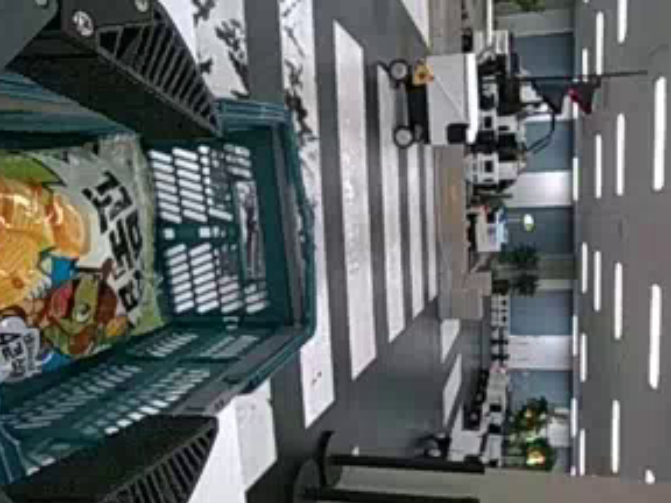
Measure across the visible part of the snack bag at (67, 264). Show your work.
Actual span ≈ 14.3 cm
Edges: (59, 152), (74, 358)
Span in pixels = √((74 - 59)² + (358 - 152)²) = 207 px
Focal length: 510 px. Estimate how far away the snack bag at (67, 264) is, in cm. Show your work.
Distance from the camera = focal length · actual span / span in pixels = 510 · 14.3 / 207 = 35.2 cm
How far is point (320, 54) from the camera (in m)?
2.797
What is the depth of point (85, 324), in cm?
35.1
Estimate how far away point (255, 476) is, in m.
2.099
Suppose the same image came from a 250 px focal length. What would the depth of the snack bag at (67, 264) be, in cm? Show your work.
Distance from the camera = focal length · actual span / span in pixels = 250 · 14.3 / 207 = 17.3 cm
